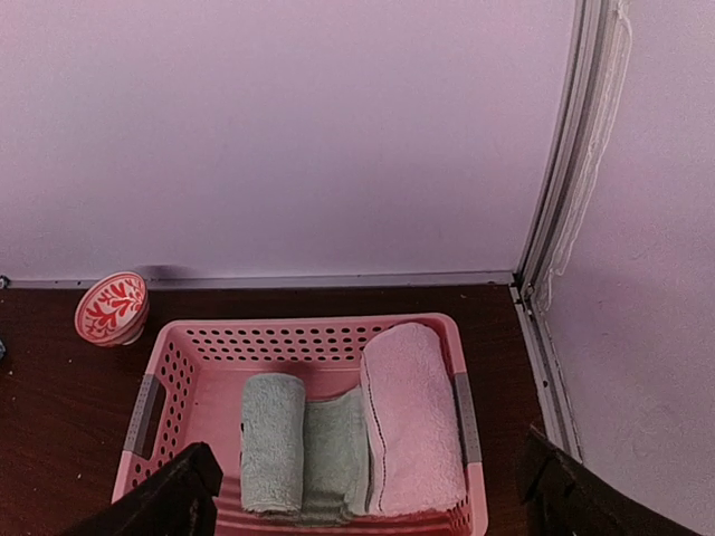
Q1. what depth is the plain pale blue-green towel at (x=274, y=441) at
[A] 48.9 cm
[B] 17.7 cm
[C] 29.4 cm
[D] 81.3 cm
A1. C

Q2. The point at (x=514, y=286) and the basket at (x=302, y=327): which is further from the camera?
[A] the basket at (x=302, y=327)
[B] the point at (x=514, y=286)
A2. B

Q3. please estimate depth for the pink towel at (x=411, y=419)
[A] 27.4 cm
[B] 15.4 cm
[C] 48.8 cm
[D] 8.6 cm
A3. A

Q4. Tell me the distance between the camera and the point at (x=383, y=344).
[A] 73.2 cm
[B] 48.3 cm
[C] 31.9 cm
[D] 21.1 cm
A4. C

